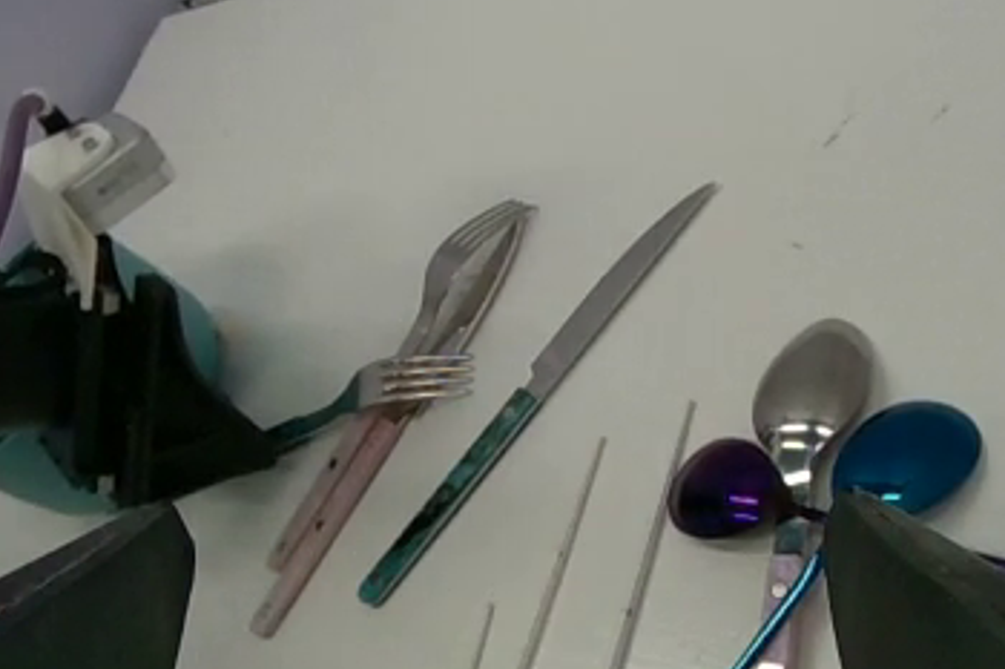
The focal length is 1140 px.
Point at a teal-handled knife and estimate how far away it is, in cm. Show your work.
Position in the image: (618, 282)
Endpoints: (363, 601), (690, 194)
Size in the image = sqrt((690 - 363)^2 + (601 - 194)^2) = 522 px
Actual size: about 22.3 cm
Depth = focal length * actual size / size in the image = 1140 * 22.3 / 522 = 48.7 cm
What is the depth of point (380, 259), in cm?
59.9
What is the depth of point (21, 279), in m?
0.464
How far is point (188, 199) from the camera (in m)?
0.758
